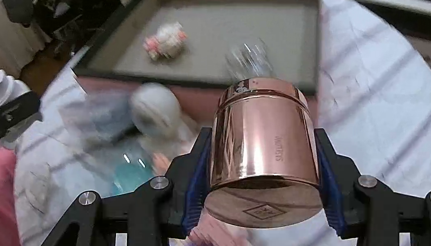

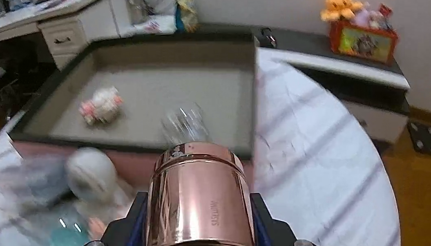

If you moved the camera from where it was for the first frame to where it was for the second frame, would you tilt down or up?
up

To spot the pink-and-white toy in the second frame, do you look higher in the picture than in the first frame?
no

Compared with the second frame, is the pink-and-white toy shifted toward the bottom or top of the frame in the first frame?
top

